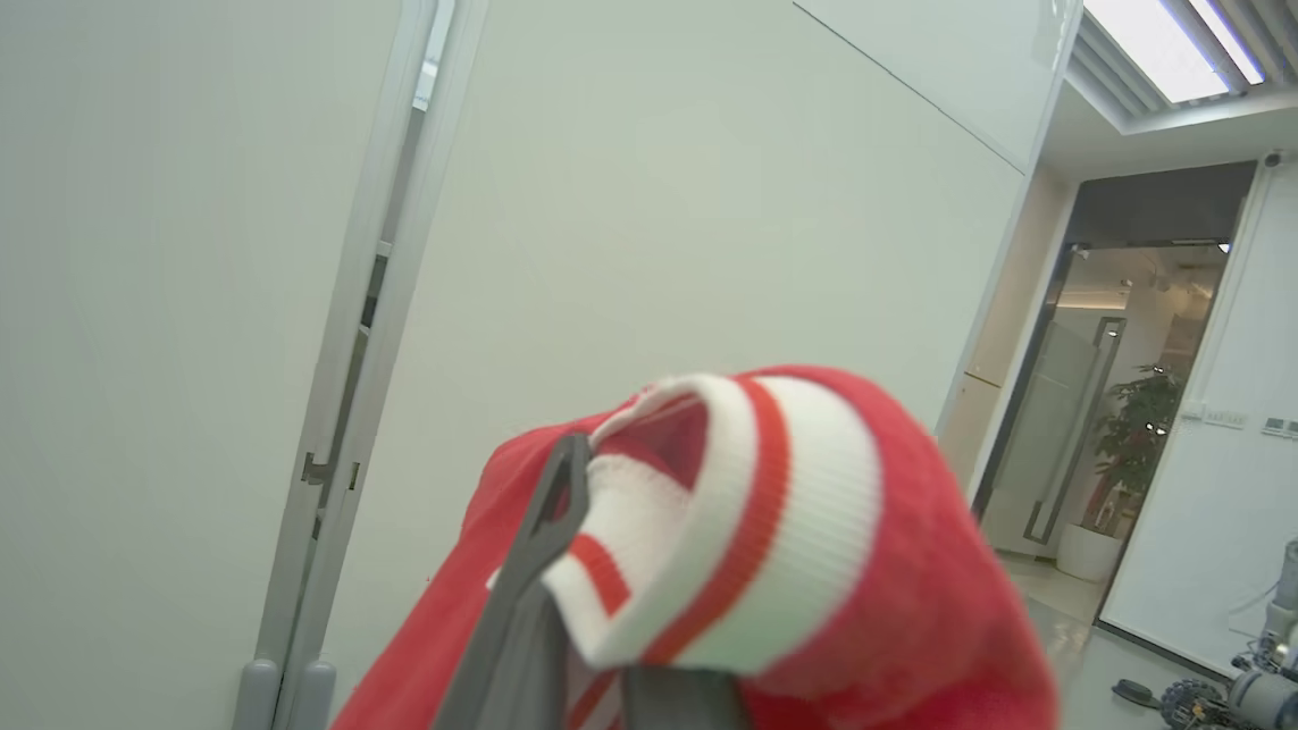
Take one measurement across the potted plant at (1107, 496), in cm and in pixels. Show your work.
Actual size ≈ 146.8 cm
Opposite edges: (1077, 577), (1157, 364)
Size in the image = sqrt((1157 - 1077)^2 + (577 - 364)^2) = 228 px
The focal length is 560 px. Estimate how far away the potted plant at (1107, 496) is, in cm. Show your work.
Distance from the camera = focal length * actual size / size in the image = 560 * 146.8 / 228 = 360.6 cm
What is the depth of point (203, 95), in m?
0.55
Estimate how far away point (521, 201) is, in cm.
68.4
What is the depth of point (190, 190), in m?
0.56
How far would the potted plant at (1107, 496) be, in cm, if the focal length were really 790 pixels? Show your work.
Distance from the camera = focal length * actual size / size in the image = 790 * 146.8 / 228 = 508.6 cm
